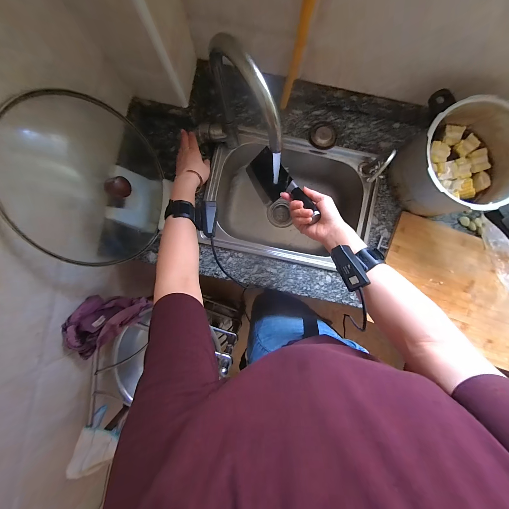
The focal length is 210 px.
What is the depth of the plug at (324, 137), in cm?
60.4
